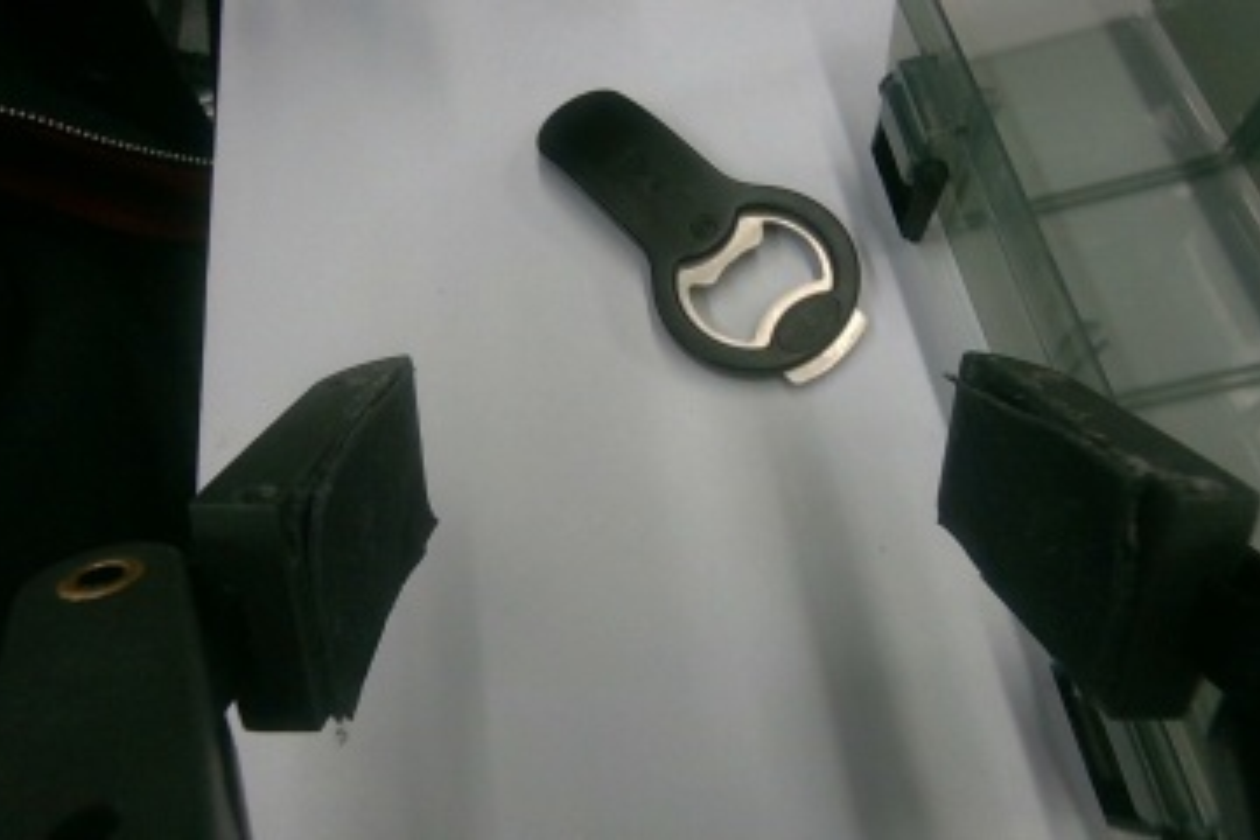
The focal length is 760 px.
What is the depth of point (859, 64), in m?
0.19
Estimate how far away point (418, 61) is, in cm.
22.7
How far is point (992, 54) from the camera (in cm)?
18.7
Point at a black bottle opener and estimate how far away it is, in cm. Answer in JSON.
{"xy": [694, 215], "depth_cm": 17.6}
